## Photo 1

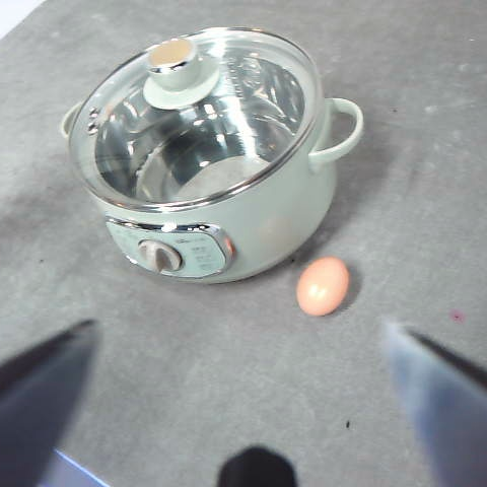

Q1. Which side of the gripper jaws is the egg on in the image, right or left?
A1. right

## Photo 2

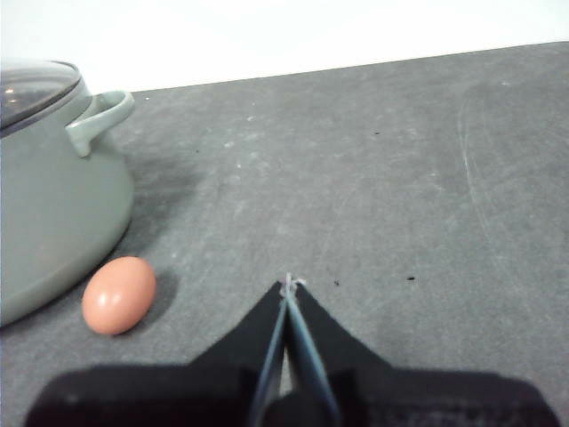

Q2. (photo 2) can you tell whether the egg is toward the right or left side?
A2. left

